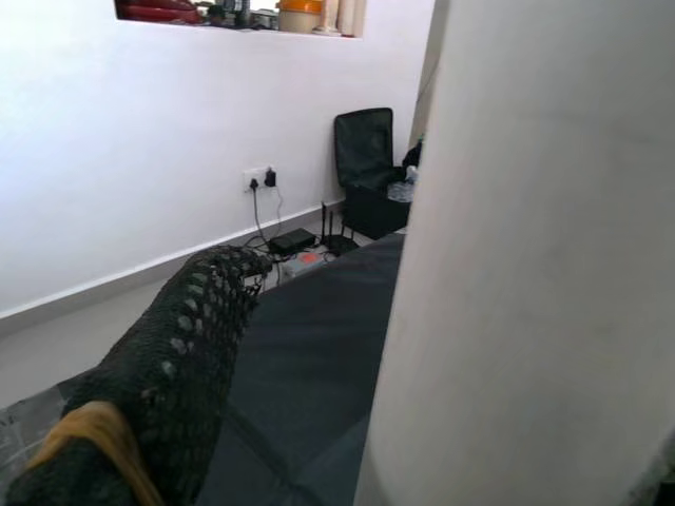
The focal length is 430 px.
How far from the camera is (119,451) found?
0.069 m

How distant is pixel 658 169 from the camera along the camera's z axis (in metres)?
0.063

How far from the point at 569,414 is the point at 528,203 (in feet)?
0.115

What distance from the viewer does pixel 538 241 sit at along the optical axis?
0.220ft

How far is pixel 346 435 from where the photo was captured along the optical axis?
25.5 cm

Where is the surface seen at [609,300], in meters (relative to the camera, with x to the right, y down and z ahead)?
(0.043, 0.008, 0.067)

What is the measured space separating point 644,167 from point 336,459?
227mm

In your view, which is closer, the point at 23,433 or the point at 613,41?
the point at 613,41

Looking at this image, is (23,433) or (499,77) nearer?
(499,77)

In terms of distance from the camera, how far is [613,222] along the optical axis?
65 millimetres

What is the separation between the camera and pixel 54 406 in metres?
0.258

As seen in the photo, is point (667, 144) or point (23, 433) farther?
point (23, 433)

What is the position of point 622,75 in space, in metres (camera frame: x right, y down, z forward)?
(0.041, -0.025, 0.061)

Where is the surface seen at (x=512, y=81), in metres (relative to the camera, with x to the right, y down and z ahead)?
(0.027, -0.026, 0.066)

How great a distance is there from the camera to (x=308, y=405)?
273 millimetres

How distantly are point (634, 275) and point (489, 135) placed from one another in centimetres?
3.1

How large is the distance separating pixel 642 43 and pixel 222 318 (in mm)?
79

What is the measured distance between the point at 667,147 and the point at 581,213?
14mm

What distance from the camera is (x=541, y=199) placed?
0.066 metres

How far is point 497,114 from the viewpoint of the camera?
0.222 ft
